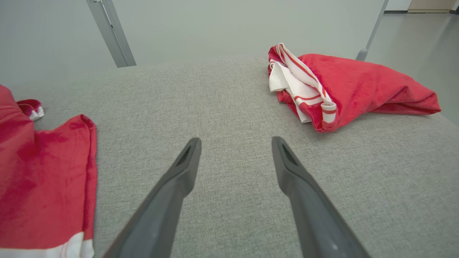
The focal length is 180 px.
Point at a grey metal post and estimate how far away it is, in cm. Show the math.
Location: (111, 32)
Edges: (102, 36), (122, 27)
Size in the image = √((122 − 102)² + (36 − 27)²) = 22 px
Physical size ≈ 7.6 cm
Distance from the camera = focal length × physical size / size in the image = 180 × 7.6 / 22 = 62.2 cm
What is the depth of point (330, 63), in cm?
25.7
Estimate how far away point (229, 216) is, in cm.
14.2
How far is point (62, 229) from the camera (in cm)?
13.2
